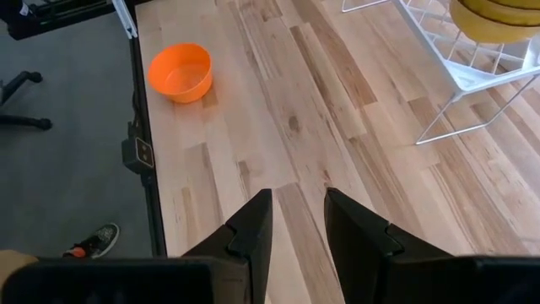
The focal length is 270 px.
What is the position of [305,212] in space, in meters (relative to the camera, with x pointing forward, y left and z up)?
(0.412, -0.044, -0.091)

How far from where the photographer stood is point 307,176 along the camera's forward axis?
1.428ft

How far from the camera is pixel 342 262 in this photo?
8.4cm

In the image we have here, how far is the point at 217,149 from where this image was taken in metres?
0.471

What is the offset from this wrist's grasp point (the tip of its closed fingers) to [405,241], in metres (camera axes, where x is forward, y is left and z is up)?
(-0.045, -0.020, -0.003)

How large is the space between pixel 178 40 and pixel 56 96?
156.5 centimetres

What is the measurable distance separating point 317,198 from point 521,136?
1.104 ft

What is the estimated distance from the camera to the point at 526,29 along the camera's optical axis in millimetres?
272

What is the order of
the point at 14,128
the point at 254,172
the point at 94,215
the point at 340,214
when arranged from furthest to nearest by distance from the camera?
the point at 14,128 → the point at 94,215 → the point at 254,172 → the point at 340,214

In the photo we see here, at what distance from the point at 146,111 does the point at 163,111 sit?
0.035 m

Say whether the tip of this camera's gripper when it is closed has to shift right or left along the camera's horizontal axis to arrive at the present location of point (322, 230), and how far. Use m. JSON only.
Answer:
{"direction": "right", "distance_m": 0.057}

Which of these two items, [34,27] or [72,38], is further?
[72,38]

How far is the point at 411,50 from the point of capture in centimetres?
51.8

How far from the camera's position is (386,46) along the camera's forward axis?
528 mm

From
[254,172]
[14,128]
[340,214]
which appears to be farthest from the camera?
[14,128]

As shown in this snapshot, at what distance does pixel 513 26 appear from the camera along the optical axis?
0.268 meters

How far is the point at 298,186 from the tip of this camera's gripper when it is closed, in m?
0.324

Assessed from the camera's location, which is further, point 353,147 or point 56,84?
point 56,84

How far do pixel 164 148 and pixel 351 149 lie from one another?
1.051 ft

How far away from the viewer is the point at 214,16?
61.0 cm

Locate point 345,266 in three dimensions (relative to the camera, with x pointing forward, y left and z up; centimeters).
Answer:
(8.3, -2.1, -3.5)

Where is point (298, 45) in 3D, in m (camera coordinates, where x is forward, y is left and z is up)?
(0.551, -0.044, 0.215)

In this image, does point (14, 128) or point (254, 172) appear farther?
point (14, 128)

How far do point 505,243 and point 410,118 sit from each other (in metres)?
0.219

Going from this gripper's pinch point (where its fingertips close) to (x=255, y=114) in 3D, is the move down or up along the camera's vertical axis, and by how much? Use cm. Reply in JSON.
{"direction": "up", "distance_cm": 8.6}

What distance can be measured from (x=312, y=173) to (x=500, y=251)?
27.1 centimetres

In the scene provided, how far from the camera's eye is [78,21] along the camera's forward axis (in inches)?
25.72
